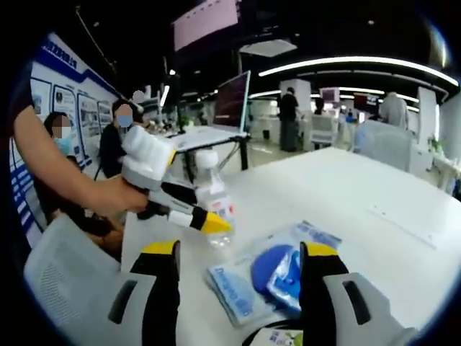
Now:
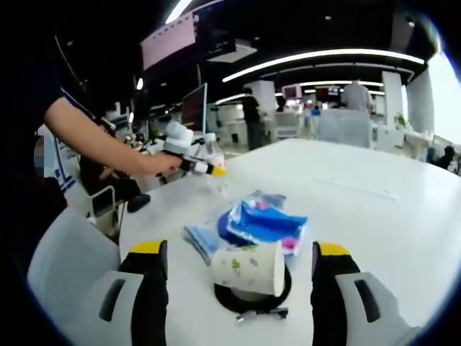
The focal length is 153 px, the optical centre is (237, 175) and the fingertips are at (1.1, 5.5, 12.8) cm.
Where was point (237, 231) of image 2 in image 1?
[281, 292]
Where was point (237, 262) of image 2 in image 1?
out of view
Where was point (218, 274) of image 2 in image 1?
out of view
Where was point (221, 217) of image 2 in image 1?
[257, 258]
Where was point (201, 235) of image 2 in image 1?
[228, 283]
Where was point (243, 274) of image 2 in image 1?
out of view
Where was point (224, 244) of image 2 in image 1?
[259, 303]
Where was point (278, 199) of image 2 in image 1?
[333, 241]
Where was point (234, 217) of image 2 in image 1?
[281, 272]
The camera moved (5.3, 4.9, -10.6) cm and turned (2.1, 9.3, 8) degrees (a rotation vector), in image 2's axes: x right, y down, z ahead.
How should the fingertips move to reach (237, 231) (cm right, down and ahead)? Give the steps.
In image 1: (281, 292)
Lens distortion: too large to triangulate
Estimated depth ≈ 25.5 cm
Right of the camera ≈ -0.1 cm
Down from the camera ≈ 9.7 cm
Offset = (right, down, depth) − fingertips = (-0.1, 9.7, 25.5) − (1.1, 5.5, 12.8) = (-1.2, 4.2, 12.7) cm
If I closed now, would that point be between the fingertips? no
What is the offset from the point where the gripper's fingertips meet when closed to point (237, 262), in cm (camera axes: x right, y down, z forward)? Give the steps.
In image 1: out of view, so can't triangulate
Estimated depth ≈ 15.2 cm
Right of the camera ≈ -0.1 cm
Down from the camera ≈ 9.7 cm
Offset = (right, down, depth) − fingertips = (-0.1, 9.7, 15.2) − (1.1, 5.5, 12.8) = (-1.2, 4.2, 2.4) cm
If I closed now, would that point be between the fingertips? no
